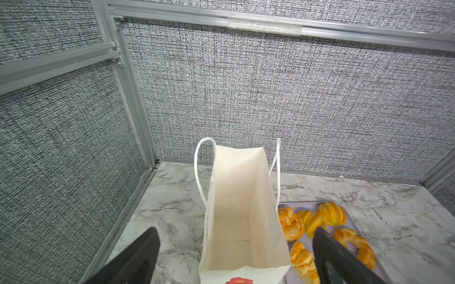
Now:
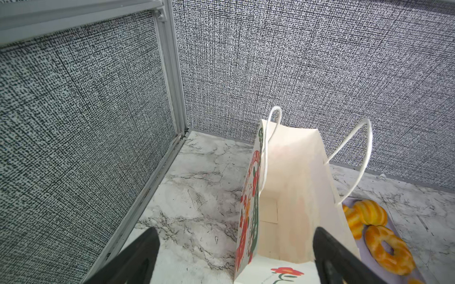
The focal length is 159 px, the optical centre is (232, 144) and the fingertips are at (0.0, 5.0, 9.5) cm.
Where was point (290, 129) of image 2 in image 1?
[240, 150]
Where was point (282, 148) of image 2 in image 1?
[238, 168]
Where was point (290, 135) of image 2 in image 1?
[241, 155]
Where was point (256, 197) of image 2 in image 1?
[208, 217]
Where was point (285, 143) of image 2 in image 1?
[239, 163]
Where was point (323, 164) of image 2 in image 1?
[267, 178]
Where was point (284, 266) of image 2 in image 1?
[232, 276]
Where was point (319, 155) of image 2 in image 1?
[267, 169]
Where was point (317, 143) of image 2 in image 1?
[265, 159]
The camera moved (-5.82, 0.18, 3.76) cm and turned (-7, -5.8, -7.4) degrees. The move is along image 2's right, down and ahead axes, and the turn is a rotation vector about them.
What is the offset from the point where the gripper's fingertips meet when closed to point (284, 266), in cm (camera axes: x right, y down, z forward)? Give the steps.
Match in image 1: (232, 276)
Lens distortion: small
With the camera's turn undone = (232, 276) rotated by (7, 5.8, 7.4) degrees = (233, 246)
Disparity in x = 233 − 284 = -51 px
Pixels from centre = 233 − 232 = 1 px
Depth = (focal length × move right − pixels from centre × move ahead) ÷ disparity = (159 × (-5.82) − 1 × 3.76) ÷ (-51) = (-925.38 − 3.76) ÷ (-51) = -929.14 ÷ (-51) = 18.2 cm
Right of the camera ≈ 5.9 cm
Down from the camera ≈ 13.1 cm
Offset = (right, down, depth) − fingertips = (5.9, 13.1, 18.2) − (0.0, 5.0, 9.5) = (5.9, 8.1, 8.7) cm
If I closed now, would that point be between the fingertips? no
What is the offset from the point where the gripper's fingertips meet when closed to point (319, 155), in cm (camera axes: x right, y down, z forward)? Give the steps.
Match in image 1: (267, 169)
Lens distortion: small
With the camera's turn undone = (267, 169) rotated by (7, 5.8, 7.4) degrees = (281, 155)
Disparity in x = 281 − 319 = -38 px
Pixels from centre = 281 − 232 = 49 px
Depth = (focal length × move right − pixels from centre × move ahead) ÷ disparity = (159 × (-5.82) − 49 × 3.76) ÷ (-38) = (-925.38 − 184.24) ÷ (-38) = -1109.62 ÷ (-38) = 29.2 cm
Right of the camera = (x − centre x) × depth ÷ focal length = (319 − 232) × 29.2 ÷ 159 = 16.0 cm
Down from the camera = (y − centre y) × depth ÷ focal length = (155 − 144) × 29.2 ÷ 159 = 2.0 cm
Offset = (right, down, depth) − fingertips = (16.0, 2.0, 29.2) − (0.0, 5.0, 9.5) = (16.0, -3.0, 19.7) cm
If I closed now, would that point be between the fingertips? no
